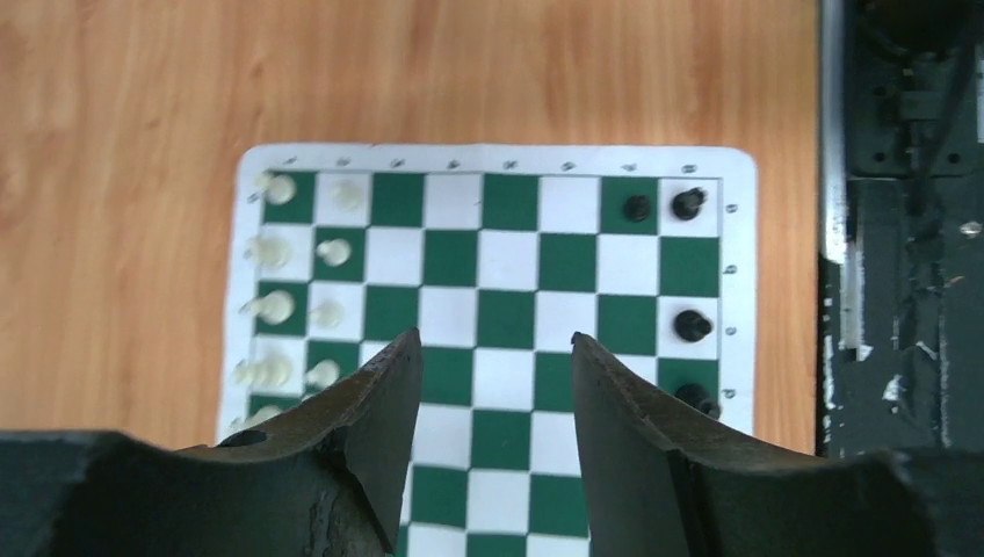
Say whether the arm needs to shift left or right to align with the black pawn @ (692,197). right
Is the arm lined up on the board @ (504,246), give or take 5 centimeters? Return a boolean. False
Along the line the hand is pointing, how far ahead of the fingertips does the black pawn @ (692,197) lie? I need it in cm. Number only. 14.6
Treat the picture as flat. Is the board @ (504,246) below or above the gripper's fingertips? Above
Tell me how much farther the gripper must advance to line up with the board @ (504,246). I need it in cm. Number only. 13.8
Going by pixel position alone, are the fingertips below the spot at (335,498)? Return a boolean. False
